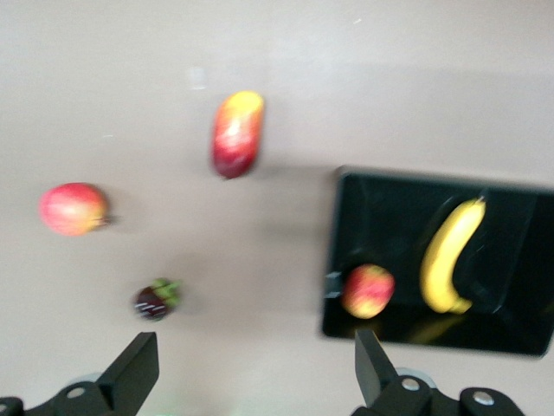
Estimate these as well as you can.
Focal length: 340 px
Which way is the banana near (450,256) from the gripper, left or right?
Right
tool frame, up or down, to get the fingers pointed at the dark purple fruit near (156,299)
Down
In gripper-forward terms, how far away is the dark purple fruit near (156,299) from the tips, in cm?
~35.8 cm
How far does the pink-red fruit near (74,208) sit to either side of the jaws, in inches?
11.1 in to the left
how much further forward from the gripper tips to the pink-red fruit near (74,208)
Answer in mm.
~313 mm
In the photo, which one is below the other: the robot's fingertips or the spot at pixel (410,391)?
The spot at pixel (410,391)
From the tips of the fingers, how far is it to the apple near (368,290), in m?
~0.360 m
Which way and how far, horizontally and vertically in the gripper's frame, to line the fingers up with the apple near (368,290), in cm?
14.0 cm to the right, 8.2 cm down
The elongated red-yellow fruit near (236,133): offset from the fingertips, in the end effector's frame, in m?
0.046 m to the left, 0.140 m up, 0.286 m forward
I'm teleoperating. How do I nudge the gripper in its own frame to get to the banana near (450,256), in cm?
26.6 cm to the right, 3.4 cm down, 33.6 cm forward
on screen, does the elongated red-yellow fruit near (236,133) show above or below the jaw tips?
Above
